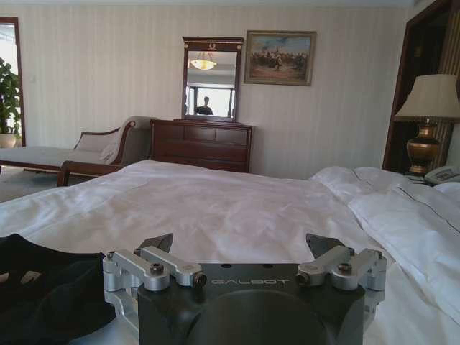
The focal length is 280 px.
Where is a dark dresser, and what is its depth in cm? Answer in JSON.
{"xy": [213, 145], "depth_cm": 313.0}
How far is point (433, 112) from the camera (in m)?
1.886
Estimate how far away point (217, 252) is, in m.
0.622
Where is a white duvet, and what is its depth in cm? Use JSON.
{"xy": [224, 217], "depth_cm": 82.2}
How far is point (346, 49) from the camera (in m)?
3.180
